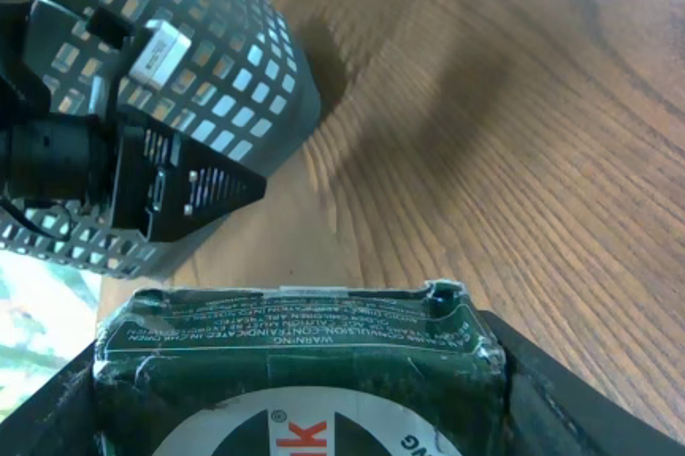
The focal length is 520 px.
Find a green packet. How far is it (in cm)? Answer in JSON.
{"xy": [286, 377], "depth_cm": 7.2}
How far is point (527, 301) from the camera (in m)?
0.270
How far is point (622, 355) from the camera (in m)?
0.225
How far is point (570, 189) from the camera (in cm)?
28.0
